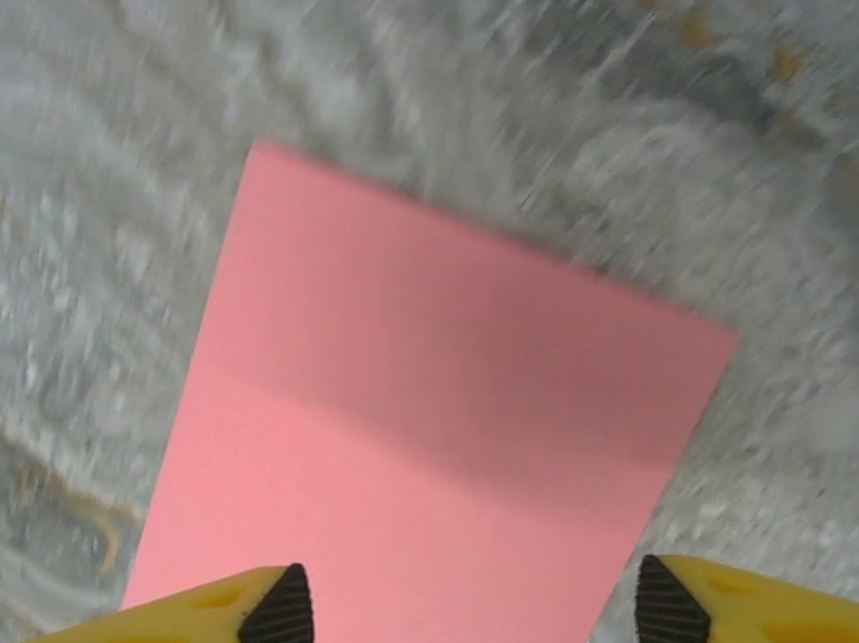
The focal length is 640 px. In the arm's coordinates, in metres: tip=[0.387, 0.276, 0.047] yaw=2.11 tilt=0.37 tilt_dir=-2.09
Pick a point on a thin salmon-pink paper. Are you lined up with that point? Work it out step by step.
Thin salmon-pink paper: at (444, 419)
Going straight down, the gripper lands at: (503, 511)
Error right in the picture ≈ -0.010 m
Error up in the picture ≈ 0.018 m
Picture right, in the arm's axes = (cos(yaw), sin(yaw)) = (cos(2.11), sin(2.11)) = (-0.513, 0.858)
Picture up, in the arm's axes = (-sin(yaw), cos(yaw)) = (-0.858, -0.513)
Move = error right × picture right + error up × picture up = -0.010 × (-0.513, 0.858) + 0.018 × (-0.858, -0.513) = (-0.010, -0.018) m
New position = tip + move = (0.387, 0.276) + (-0.010, -0.018) = (0.377, 0.258) m
Distance to move = √((-0.010)² + (-0.018)²) = 0.021 m
Lined up (within 0.02 m)? 0.021 ≥ 0.02, so no
